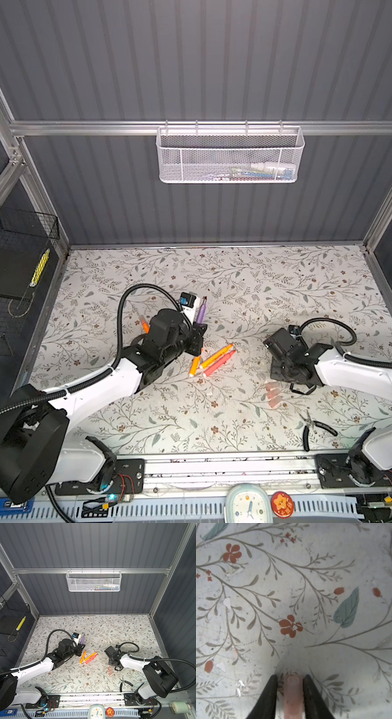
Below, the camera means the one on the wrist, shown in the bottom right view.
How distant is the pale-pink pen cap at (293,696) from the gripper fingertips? approximately 1.3cm
